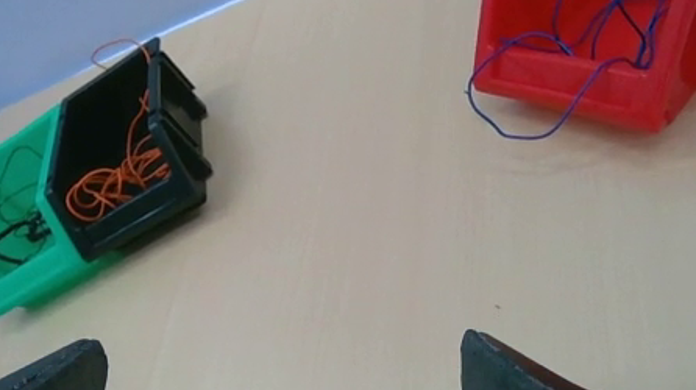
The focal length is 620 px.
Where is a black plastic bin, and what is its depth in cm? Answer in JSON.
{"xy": [100, 109], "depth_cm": 60.8}
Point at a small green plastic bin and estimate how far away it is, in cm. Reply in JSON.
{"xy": [13, 170], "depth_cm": 62.4}
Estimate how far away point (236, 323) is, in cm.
42.1
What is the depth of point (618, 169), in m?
0.331
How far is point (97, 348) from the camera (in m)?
0.143
